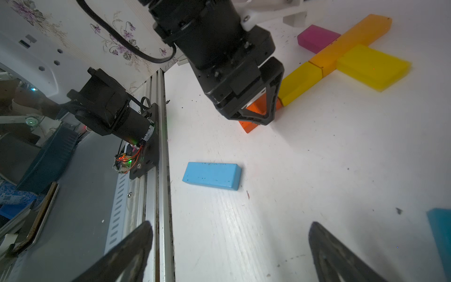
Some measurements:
### need width of the short yellow block at pixel (375, 68)
No need to be exact.
4 cm

### Let's figure out how wide the light blue block at pixel (210, 174) is. No need to be exact.
3 cm

### Of the short yellow block at pixel (375, 68) and the pink block at pixel (315, 37), which one is farther from the camera?
The pink block

### how far away is the light blue block at pixel (210, 174) from the camera in this shot
No need to be exact.
21 cm

